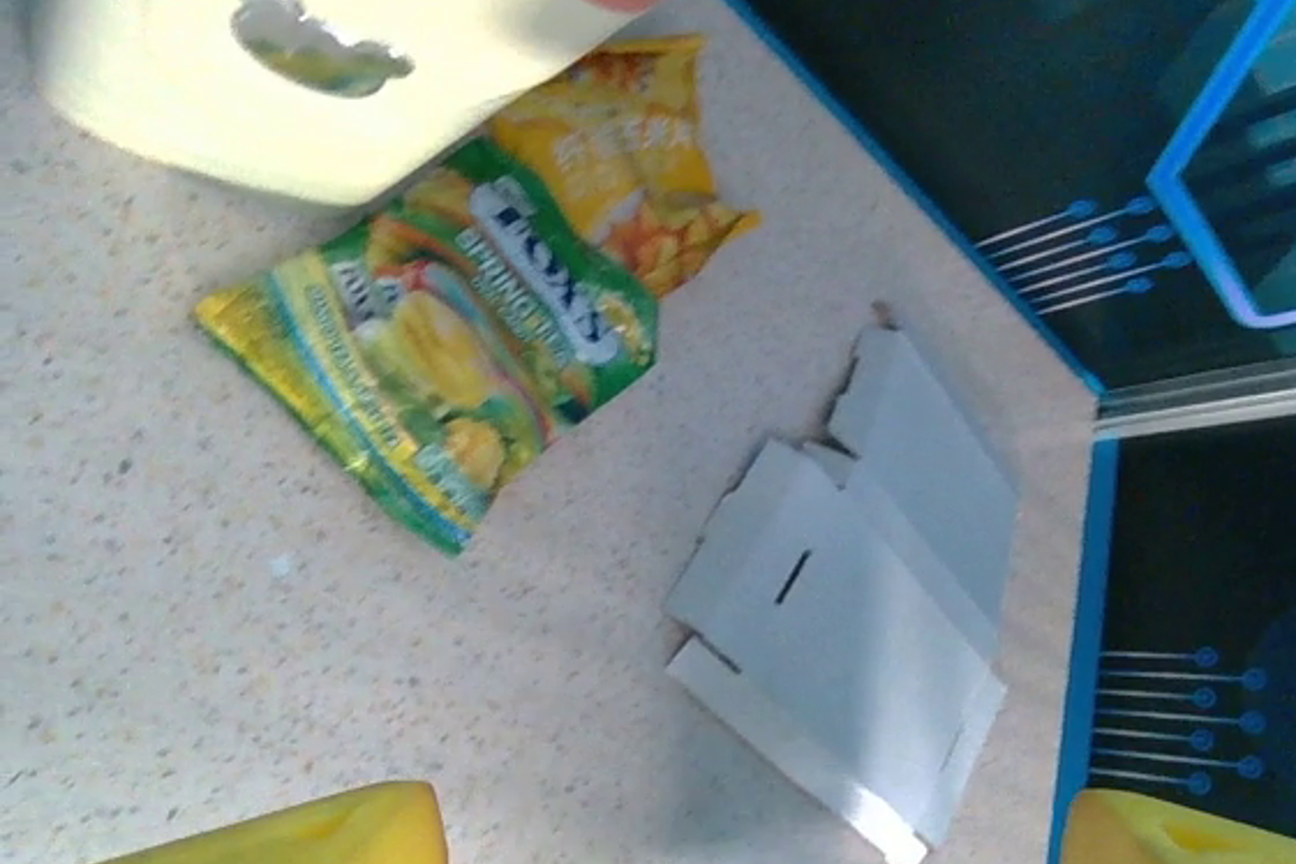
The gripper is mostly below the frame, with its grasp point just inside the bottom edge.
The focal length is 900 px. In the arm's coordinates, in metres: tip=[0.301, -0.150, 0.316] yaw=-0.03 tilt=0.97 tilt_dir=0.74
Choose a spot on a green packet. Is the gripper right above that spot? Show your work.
Green packet: at (453, 331)
Where the gripper would land: (107, 687)
Offset right in the picture ≈ 0.102 m
Offset up in the picture ≈ 0.143 m
Picture right, in the arm's axes = (cos(yaw), sin(yaw)) = (cos(-0.03), sin(-0.03)) = (1.000, -0.030)
Picture up, in the arm's axes = (-sin(yaw), cos(yaw)) = (0.030, 1.000)
Move = offset right · picture right + offset up · picture up = 0.102 · (1.000, -0.030) + 0.143 · (0.030, 1.000) = (0.106, 0.140) m
New position = tip + move = (0.301, -0.150) + (0.106, 0.140) = (0.407, -0.010) m
Distance to move = √(0.106² + 0.140²) = 0.176 m
Lined up (within 0.02 m)? 0.176 ≥ 0.02, so no
